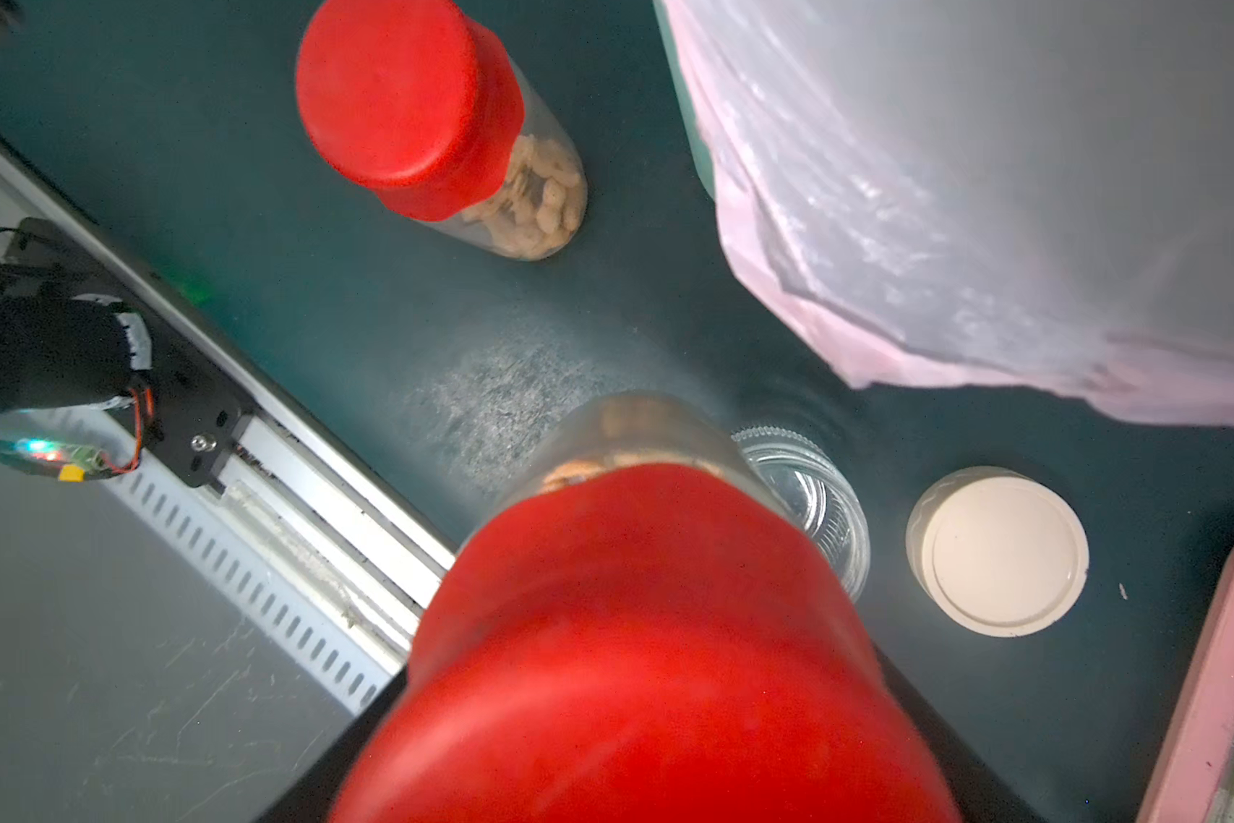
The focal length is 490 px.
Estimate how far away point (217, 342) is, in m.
0.31
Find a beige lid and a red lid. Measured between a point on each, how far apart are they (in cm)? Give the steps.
Beige lid: at (994, 535), depth ≈ 25.3 cm
Red lid: at (411, 104), depth ≈ 16.0 cm
Difference in the image plane ≈ 30.5 cm
Depth difference = 25.3 - 16.0 = 9.3 cm
Distance = √(difference in the image plane² + depth difference²) = √(30.5² + 9.3²) = 31.9 cm
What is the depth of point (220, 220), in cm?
32.2
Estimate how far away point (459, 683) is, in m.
0.05
